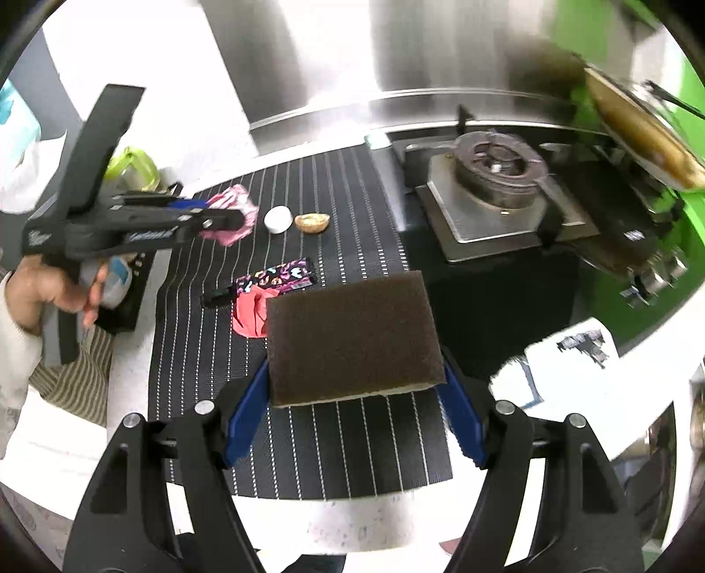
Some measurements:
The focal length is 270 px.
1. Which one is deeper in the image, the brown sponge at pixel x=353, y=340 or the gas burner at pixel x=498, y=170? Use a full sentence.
When the gas burner at pixel x=498, y=170 and the brown sponge at pixel x=353, y=340 are compared by camera distance, the farther is the gas burner.
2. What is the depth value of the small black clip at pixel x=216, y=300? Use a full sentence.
In this image, the depth of the small black clip at pixel x=216, y=300 is roughly 273 millimeters.
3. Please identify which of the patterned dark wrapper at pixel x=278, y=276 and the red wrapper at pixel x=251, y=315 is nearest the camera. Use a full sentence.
Measured from the camera, the closer of the patterned dark wrapper at pixel x=278, y=276 and the red wrapper at pixel x=251, y=315 is the red wrapper.
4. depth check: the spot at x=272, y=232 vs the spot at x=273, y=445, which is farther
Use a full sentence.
In terms of distance to the camera, between the spot at x=272, y=232 and the spot at x=273, y=445 the larger belongs to the spot at x=272, y=232.
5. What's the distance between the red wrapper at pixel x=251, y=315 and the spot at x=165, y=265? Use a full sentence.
The distance of the red wrapper at pixel x=251, y=315 from the spot at x=165, y=265 is about 222 millimeters.
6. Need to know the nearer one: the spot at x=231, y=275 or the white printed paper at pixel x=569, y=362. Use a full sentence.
Of the spot at x=231, y=275 and the white printed paper at pixel x=569, y=362, nearest the camera position is the white printed paper at pixel x=569, y=362.
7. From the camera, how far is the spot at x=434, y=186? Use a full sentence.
From where the picture was taken, the spot at x=434, y=186 is about 294 millimeters away.
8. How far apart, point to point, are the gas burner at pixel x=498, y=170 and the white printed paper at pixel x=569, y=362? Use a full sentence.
distance from the gas burner at pixel x=498, y=170 to the white printed paper at pixel x=569, y=362 is roughly 218 millimeters
